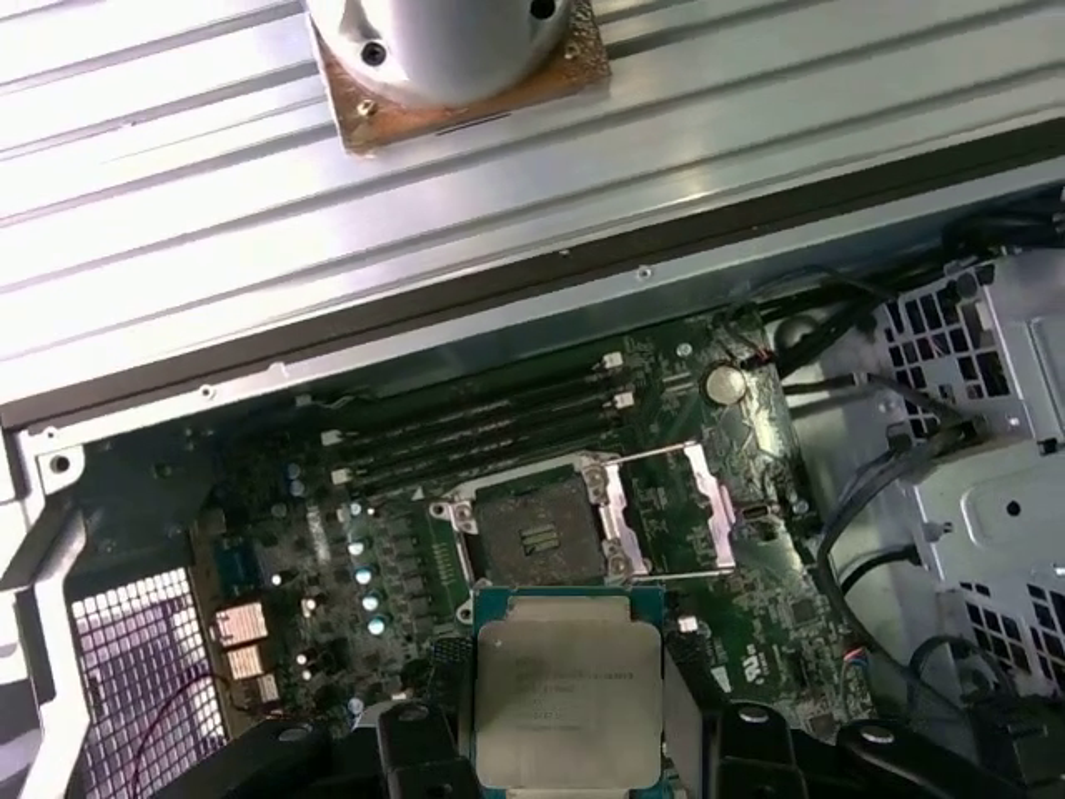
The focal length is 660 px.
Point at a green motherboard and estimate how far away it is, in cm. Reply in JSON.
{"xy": [623, 458], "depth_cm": 34.2}
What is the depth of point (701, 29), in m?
0.38
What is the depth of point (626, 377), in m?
0.34
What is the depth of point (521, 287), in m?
0.20
